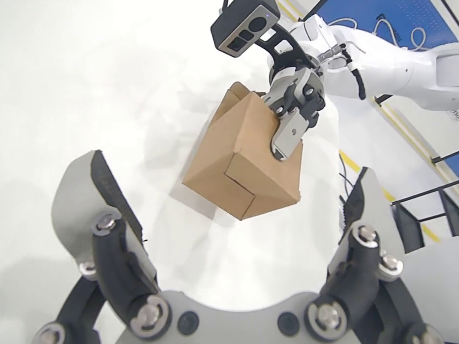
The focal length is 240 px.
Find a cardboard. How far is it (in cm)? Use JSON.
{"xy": [233, 170], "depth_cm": 19.5}
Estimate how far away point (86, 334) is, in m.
0.07
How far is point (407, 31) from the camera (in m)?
2.46
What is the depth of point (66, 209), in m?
0.07
